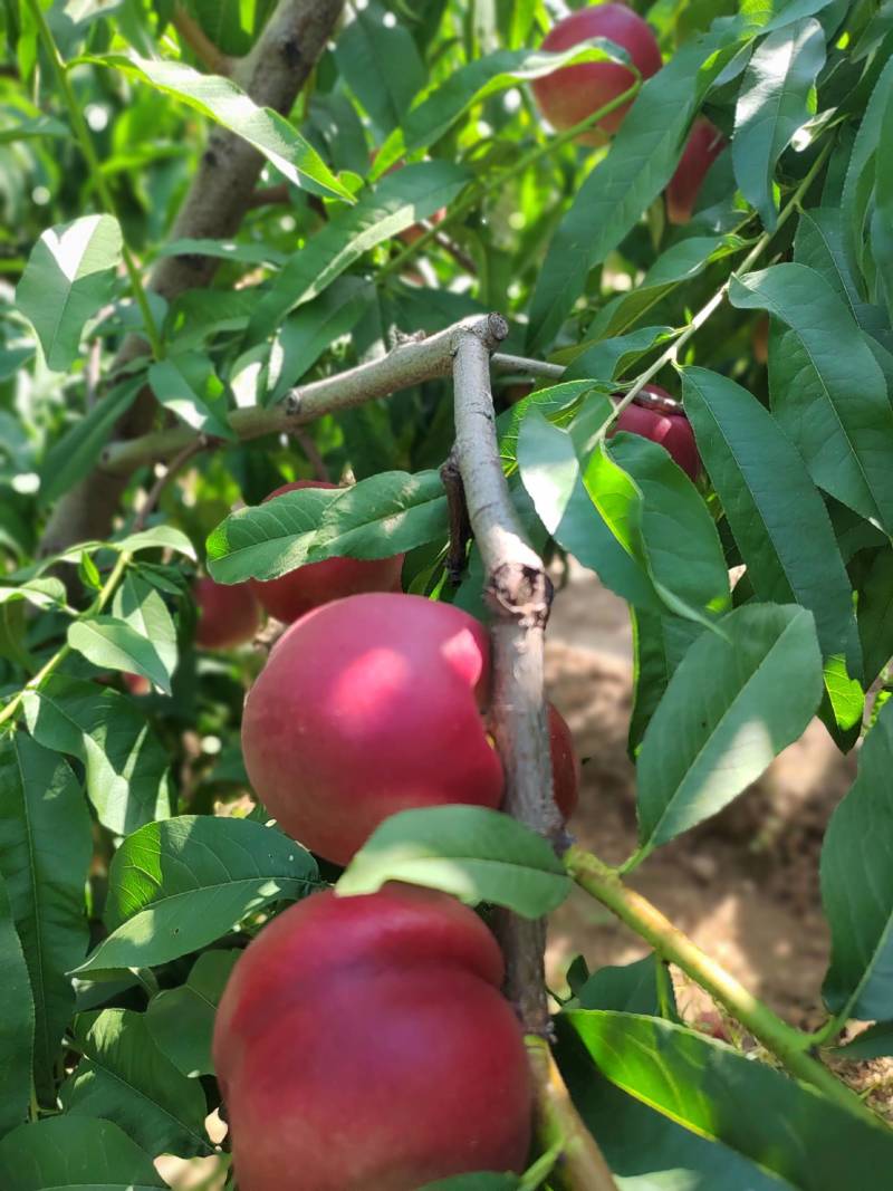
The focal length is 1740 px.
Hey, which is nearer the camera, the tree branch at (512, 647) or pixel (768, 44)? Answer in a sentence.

That would be the tree branch at (512, 647).

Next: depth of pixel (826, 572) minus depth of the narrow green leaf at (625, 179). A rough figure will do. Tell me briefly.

Something like -125 mm.

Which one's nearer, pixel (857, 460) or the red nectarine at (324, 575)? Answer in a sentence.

The nearer one is pixel (857, 460).

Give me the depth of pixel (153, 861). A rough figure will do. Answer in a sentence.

It's roughly 487 mm from the lens.

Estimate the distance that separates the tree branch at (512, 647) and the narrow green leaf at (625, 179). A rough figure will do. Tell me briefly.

Looks like 255 mm.

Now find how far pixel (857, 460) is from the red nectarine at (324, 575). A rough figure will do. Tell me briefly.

Around 184 mm, point to point.

